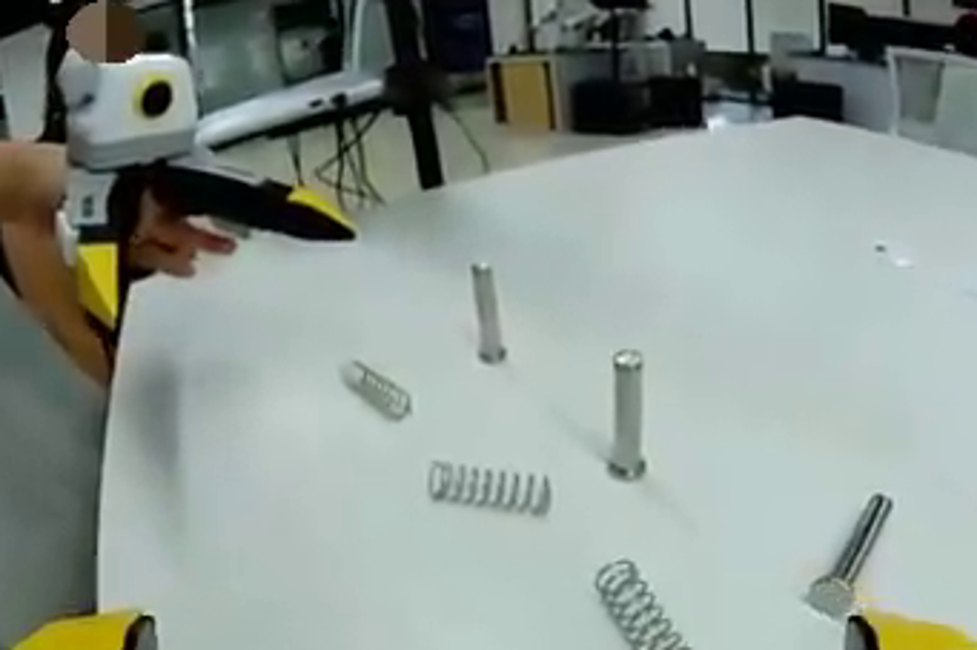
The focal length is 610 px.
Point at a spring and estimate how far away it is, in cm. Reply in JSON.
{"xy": [497, 488], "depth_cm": 25.9}
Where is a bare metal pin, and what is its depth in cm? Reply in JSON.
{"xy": [835, 594], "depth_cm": 17.2}
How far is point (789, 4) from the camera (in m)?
4.390
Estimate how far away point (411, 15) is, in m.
0.721
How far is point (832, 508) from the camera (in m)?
0.215
